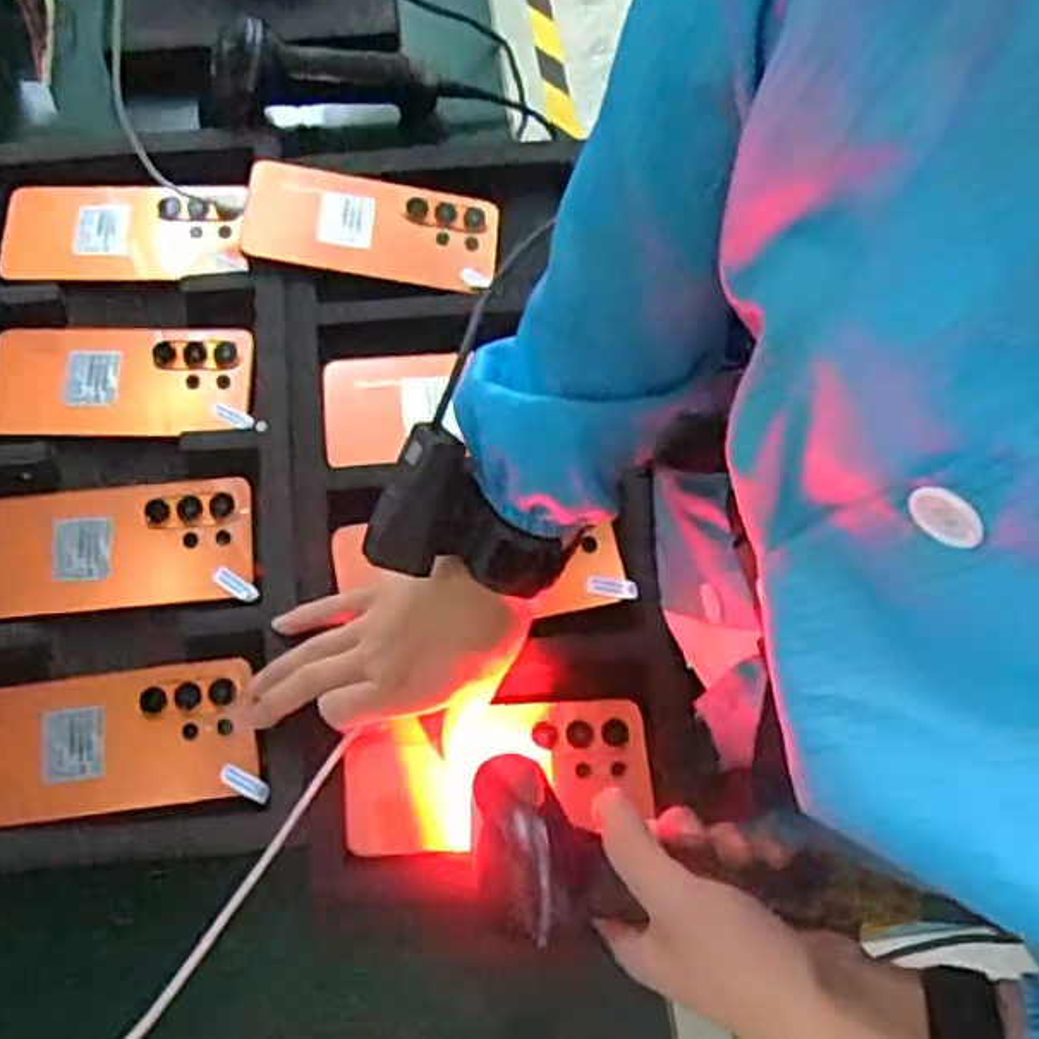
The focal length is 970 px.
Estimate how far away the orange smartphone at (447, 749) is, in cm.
54.8
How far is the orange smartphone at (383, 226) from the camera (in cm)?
65.8
